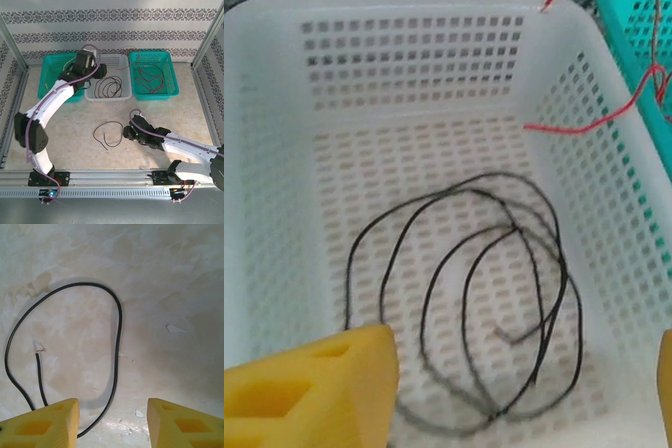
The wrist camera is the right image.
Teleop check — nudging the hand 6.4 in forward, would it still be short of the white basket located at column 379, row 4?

yes

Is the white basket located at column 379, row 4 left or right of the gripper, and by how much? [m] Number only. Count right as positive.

-0.103

